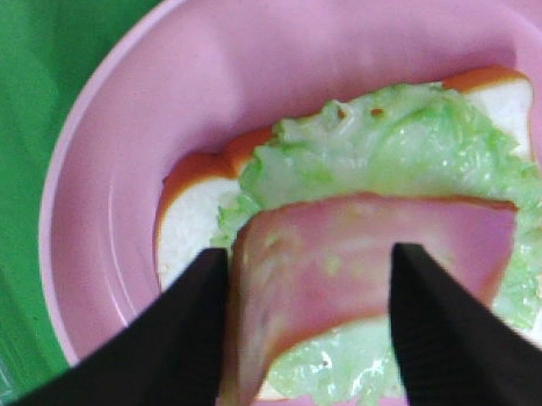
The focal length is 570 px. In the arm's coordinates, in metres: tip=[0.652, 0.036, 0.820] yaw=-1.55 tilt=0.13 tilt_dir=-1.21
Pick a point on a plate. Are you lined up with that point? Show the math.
Plate: pixel (349, 9)
Spot straight below the gripper: (281, 180)
Error right in the picture: about 0.023 m
Error up in the picture: about 0.050 m
Picture right, in the arm's axes = (cos(yaw), sin(yaw)) = (cos(-1.55), sin(-1.55)) = (0.021, -1.000)
Picture up, in the arm's axes = (-sin(yaw), cos(yaw)) = (1.000, 0.021)
Move = error right * picture right + error up * picture up = 0.023 * (0.021, -1.000) + 0.050 * (1.000, 0.021) = (0.050, -0.022) m
Goal = tip + move = (0.652, 0.036) + (0.050, -0.022) = (0.702, 0.014) m
Length of the move = sqrt(0.050^2 + (-0.022)^2) = 0.055 m
Lined up (within 0.02 m)? 0.055 >= 0.02, so no
